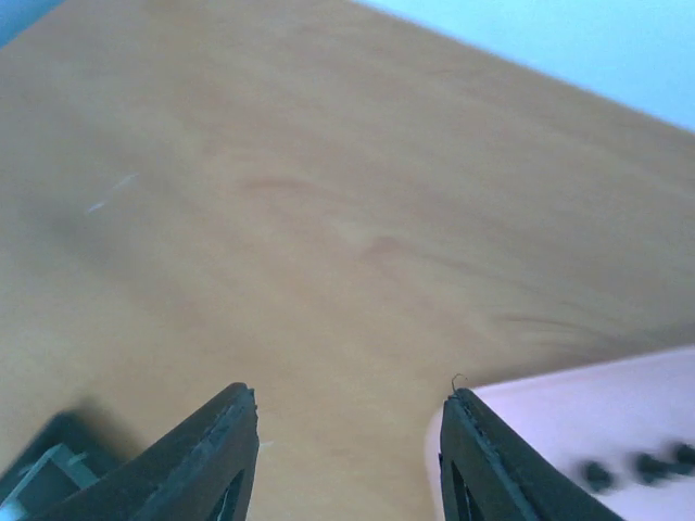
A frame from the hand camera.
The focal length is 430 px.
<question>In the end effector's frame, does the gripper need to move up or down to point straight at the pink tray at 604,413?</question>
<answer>Down.</answer>
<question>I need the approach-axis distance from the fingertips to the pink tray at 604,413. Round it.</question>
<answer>10cm.</answer>
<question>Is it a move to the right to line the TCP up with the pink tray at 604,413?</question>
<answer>Yes.</answer>
